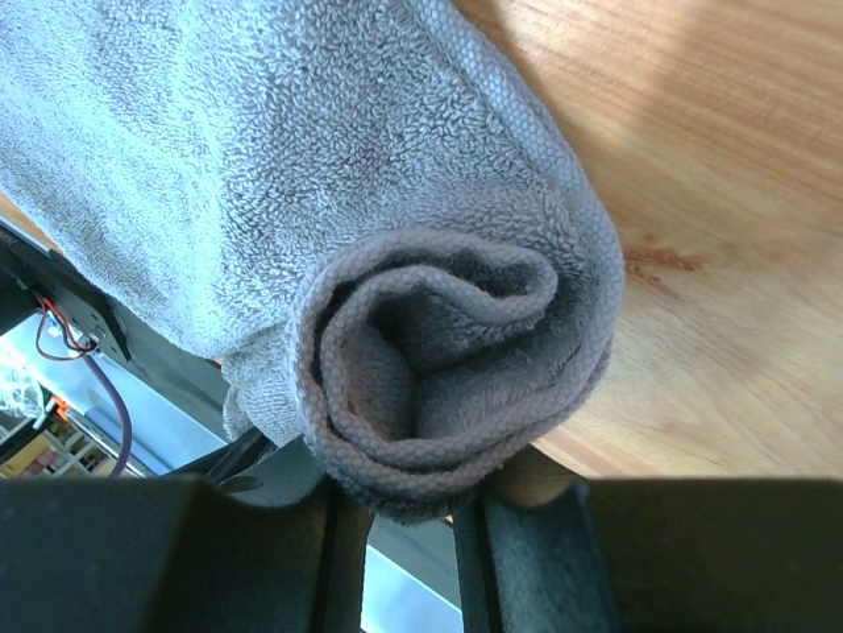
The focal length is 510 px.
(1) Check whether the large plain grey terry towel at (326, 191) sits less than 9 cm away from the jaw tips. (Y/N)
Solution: Y
